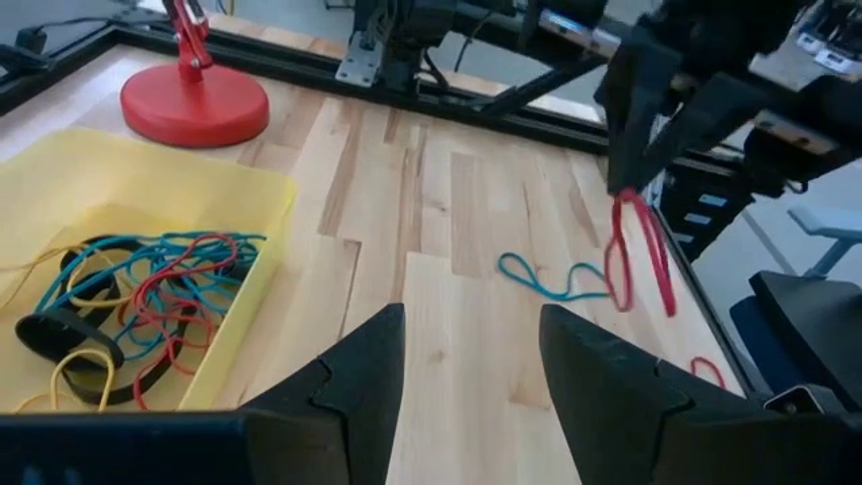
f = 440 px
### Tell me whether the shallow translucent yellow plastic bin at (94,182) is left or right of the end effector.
Left

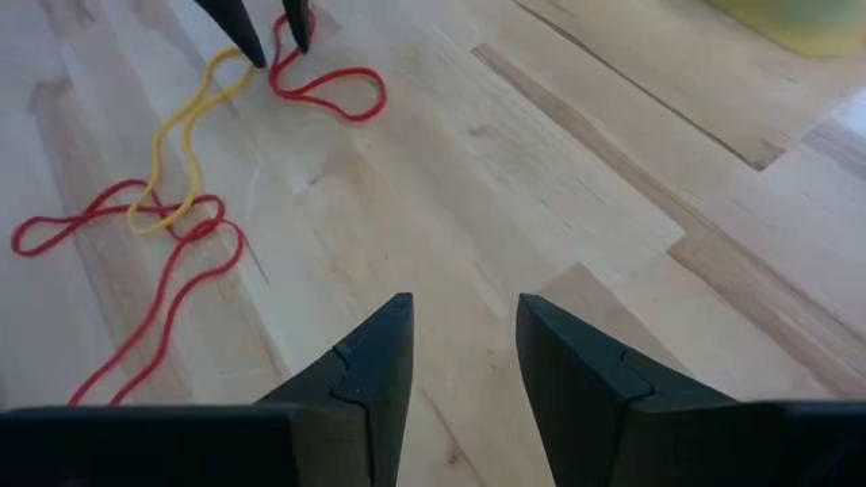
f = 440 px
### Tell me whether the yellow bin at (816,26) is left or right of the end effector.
Right

